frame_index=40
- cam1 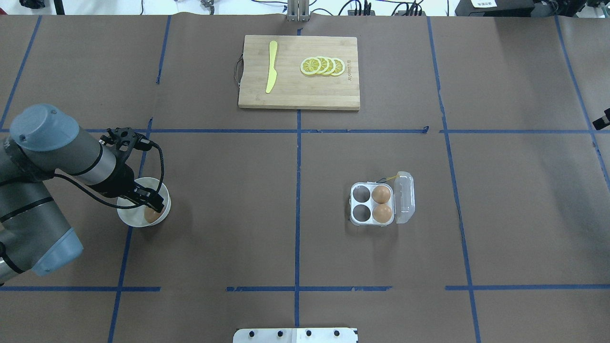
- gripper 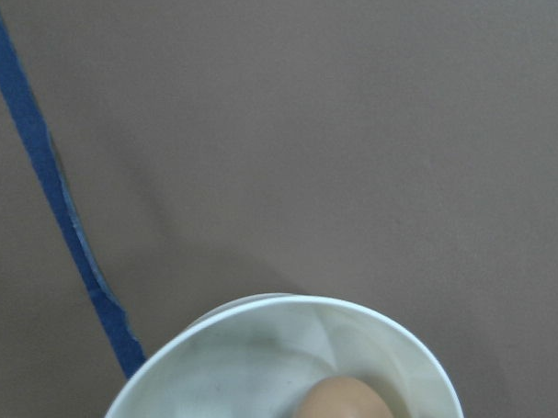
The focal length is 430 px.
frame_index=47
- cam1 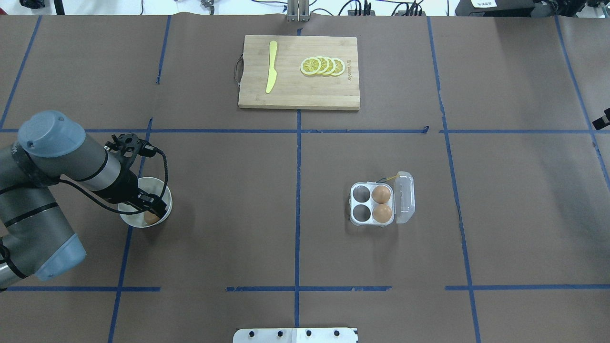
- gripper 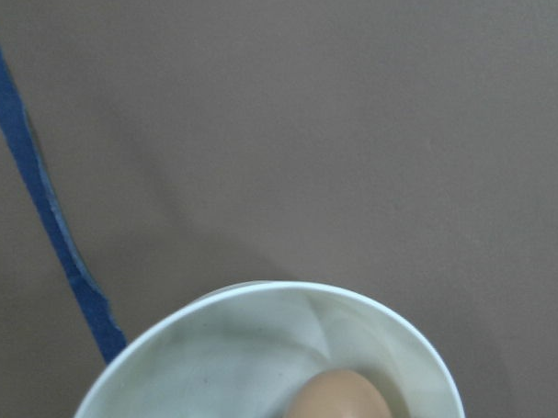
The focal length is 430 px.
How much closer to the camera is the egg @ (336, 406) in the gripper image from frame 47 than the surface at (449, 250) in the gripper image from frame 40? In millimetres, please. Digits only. 36
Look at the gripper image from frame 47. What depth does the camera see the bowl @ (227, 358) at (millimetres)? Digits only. 165
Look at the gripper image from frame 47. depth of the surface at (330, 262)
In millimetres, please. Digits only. 172
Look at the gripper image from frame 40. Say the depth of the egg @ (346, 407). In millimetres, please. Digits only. 161
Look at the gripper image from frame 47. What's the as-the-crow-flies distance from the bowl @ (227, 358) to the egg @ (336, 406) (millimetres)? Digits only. 44
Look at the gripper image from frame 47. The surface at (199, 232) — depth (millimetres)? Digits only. 162
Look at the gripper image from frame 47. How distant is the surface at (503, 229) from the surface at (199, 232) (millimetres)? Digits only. 128
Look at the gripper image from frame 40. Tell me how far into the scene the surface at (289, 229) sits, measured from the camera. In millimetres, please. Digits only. 175
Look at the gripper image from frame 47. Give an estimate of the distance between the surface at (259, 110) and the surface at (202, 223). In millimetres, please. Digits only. 48
